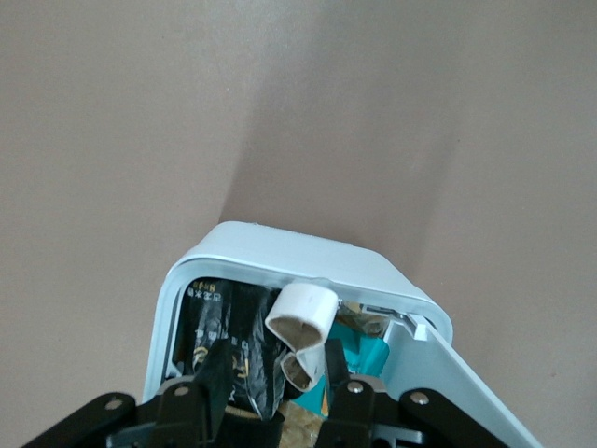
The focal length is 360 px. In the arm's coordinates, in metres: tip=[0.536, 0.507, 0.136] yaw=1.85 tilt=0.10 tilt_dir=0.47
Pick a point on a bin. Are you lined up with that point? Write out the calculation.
Bin: at (281, 246)
Going straight down, the gripper lands at: (277, 346)
Offset right in the picture ≈ 0.001 m
Offset up in the picture ≈ 0.033 m
Picture right, in the arm's axes = (cos(yaw), sin(yaw)) = (cos(1.85), sin(1.85)) = (-0.276, 0.961)
Picture up, in the arm's axes = (-sin(yaw), cos(yaw)) = (-0.961, -0.276)
Move = offset right × picture right + offset up × picture up = 0.001 × (-0.276, 0.961) + 0.033 × (-0.961, -0.276) = (-0.032, -0.008) m
New position = tip + move = (0.536, 0.507) + (-0.032, -0.008) = (0.504, 0.499) m
Length of the move = √((-0.032)² + (-0.008)²) = 0.033 m
Lined up (within 0.02 m)? 0.033 ≥ 0.02, so no
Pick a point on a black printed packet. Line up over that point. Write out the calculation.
Black printed packet: at (229, 330)
Going straight down, the gripper lands at: (277, 346)
Offset right in the picture ≈ -0.023 m
Offset up in the picture ≈ 0.008 m
Picture right, in the arm's axes = (cos(yaw), sin(yaw)) = (cos(1.85), sin(1.85)) = (-0.276, 0.961)
Picture up, in the arm's axes = (-sin(yaw), cos(yaw)) = (-0.961, -0.276)
Move = offset right × picture right + offset up × picture up = -0.023 × (-0.276, 0.961) + 0.008 × (-0.961, -0.276) = (-0.001, -0.024) m
New position = tip + move = (0.536, 0.507) + (-0.001, -0.024) = (0.535, 0.483) m
Length of the move = √((-0.001)² + (-0.024)²) = 0.024 m
Already lined up (within 0.02 m)? 0.024 ≥ 0.02, so no
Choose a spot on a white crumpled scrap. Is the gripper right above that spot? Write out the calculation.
White crumpled scrap: at (303, 318)
Going straight down, the gripper lands at: (277, 346)
Offset right in the picture ≈ 0.012 m
Offset up in the picture ≈ 0.023 m
Picture right, in the arm's axes = (cos(yaw), sin(yaw)) = (cos(1.85), sin(1.85)) = (-0.276, 0.961)
Picture up, in the arm's axes = (-sin(yaw), cos(yaw)) = (-0.961, -0.276)
Move = offset right × picture right + offset up × picture up = 0.012 × (-0.276, 0.961) + 0.023 × (-0.961, -0.276) = (-0.025, 0.005) m
New position = tip + move = (0.536, 0.507) + (-0.025, 0.005) = (0.511, 0.512) m
Length of the move = √((-0.025)² + 0.005²) = 0.025 m
Lined up (within 0.02 m)? 0.025 ≥ 0.02, so no
